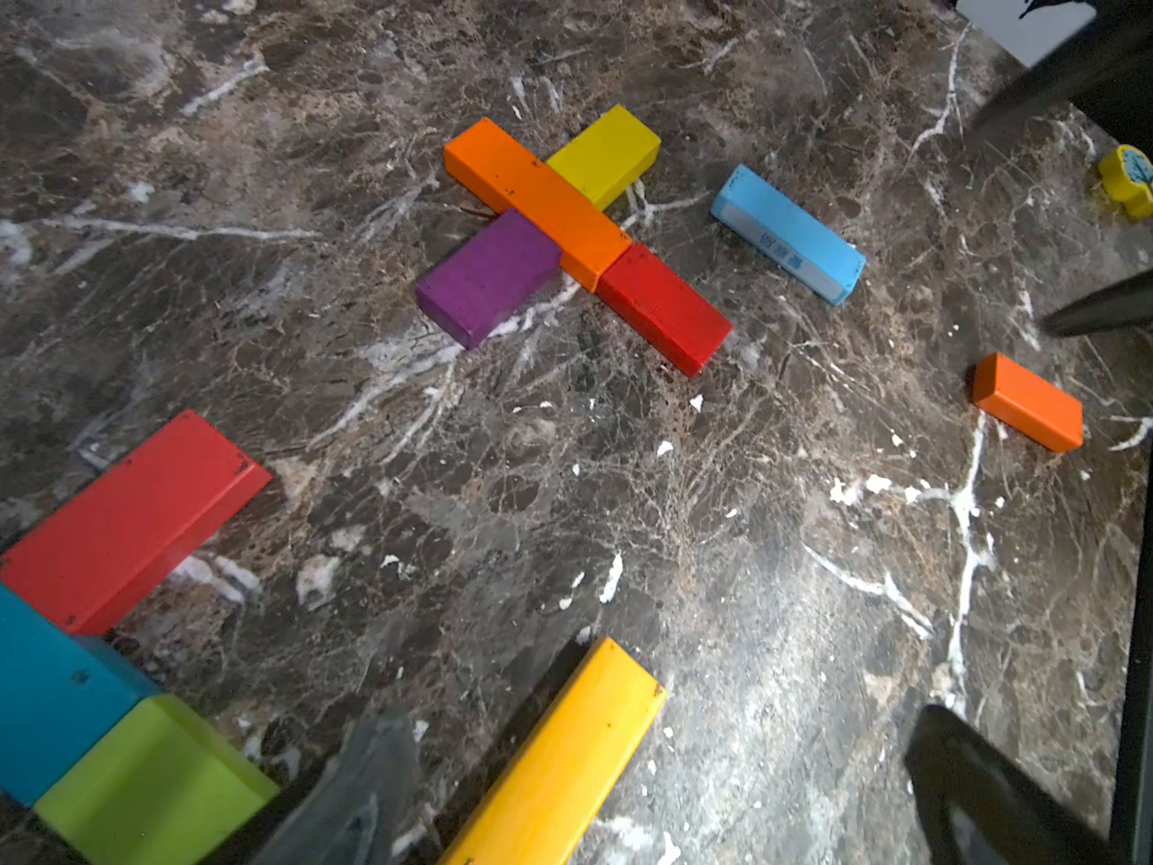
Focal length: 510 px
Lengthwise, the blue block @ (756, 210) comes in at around 0.09 metres.
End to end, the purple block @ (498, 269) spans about 0.06 metres.
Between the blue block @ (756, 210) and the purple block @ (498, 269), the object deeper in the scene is the blue block.
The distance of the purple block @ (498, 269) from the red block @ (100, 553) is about 0.15 metres.
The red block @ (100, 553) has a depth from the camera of 0.15 metres.
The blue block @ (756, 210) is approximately 0.03 metres in width.
